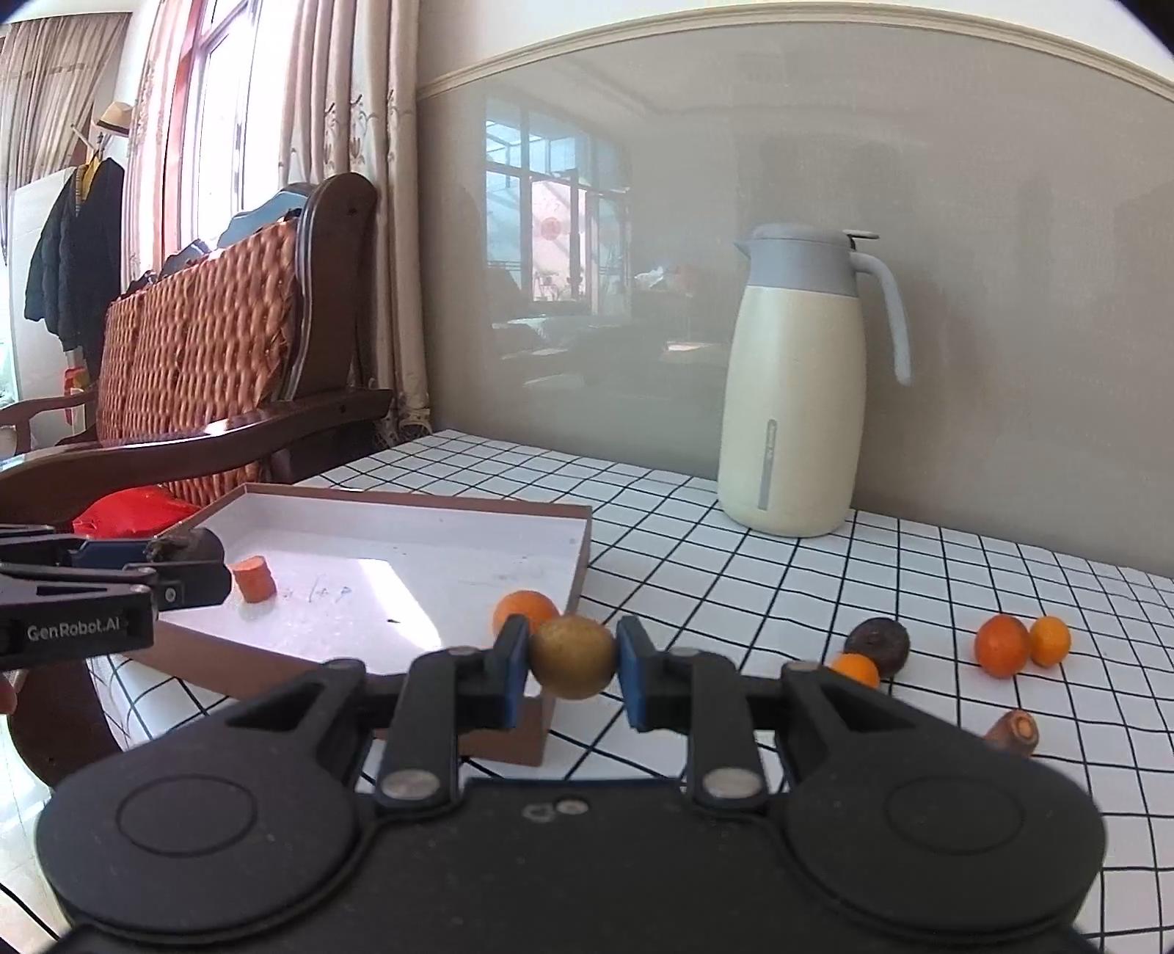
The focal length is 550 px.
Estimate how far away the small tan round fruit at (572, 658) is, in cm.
13.3
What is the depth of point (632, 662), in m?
0.109
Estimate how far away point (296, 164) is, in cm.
74.3
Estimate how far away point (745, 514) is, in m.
0.478
